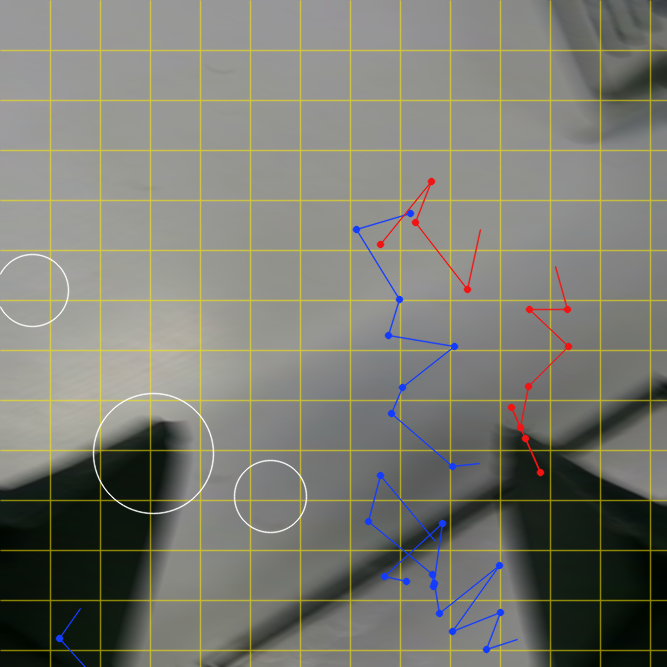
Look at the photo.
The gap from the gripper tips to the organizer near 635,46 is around 292 mm.
